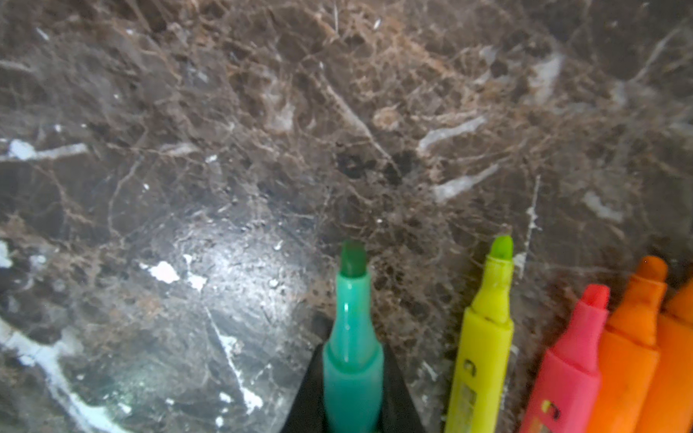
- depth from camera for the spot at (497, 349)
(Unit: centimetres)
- 8.3 centimetres from the camera.
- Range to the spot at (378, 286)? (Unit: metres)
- Looks like 0.095 metres.
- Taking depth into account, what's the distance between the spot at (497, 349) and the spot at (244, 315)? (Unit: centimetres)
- About 8.9 centimetres, straight-line.
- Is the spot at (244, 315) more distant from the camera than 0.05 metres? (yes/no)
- Yes
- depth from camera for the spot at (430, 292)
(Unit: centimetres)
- It's 9.5 centimetres away.
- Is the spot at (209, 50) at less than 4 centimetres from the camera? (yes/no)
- No
